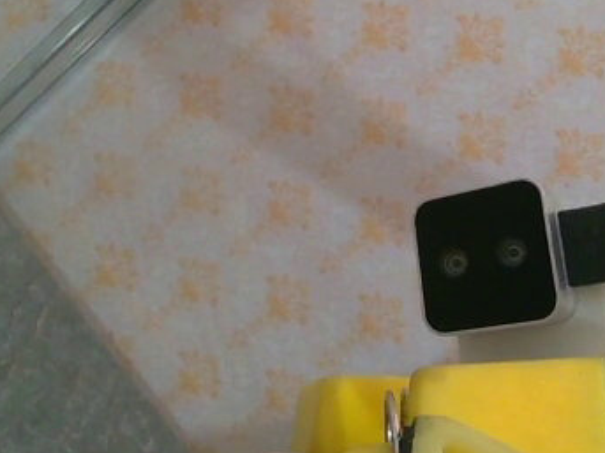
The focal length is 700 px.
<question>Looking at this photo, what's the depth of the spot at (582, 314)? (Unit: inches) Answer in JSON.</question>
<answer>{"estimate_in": 7.1}</answer>
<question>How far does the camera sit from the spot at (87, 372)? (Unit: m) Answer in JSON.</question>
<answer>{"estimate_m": 0.656}</answer>
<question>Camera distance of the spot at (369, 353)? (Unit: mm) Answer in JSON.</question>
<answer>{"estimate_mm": 682}</answer>
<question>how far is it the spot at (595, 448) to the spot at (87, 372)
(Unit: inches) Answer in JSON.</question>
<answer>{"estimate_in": 23.9}</answer>
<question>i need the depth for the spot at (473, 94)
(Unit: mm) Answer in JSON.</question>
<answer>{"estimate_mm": 637}</answer>
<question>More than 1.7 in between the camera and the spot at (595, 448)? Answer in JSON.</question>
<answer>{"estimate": true}</answer>
